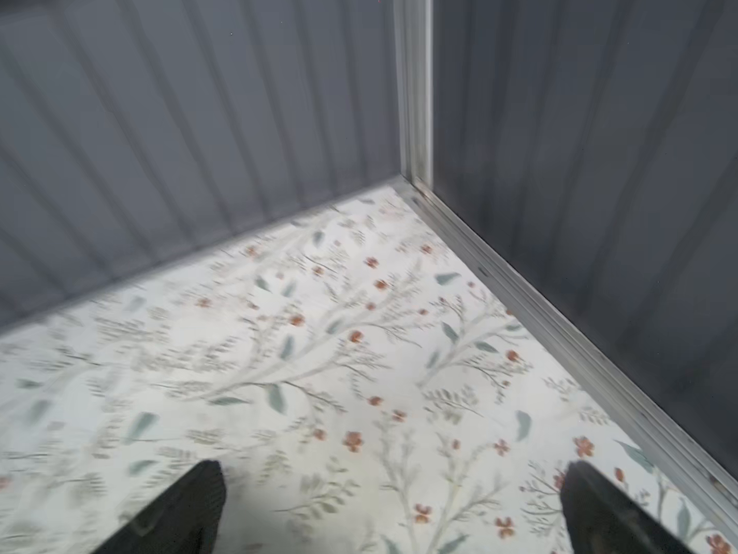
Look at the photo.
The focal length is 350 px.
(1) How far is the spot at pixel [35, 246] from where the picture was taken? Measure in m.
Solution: I'd estimate 0.458 metres.
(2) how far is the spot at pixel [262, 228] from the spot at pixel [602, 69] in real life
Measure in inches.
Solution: That's roughly 18.3 inches.
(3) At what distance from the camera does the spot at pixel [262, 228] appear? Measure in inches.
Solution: Approximately 22.0 inches.
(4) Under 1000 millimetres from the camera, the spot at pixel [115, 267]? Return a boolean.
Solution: true
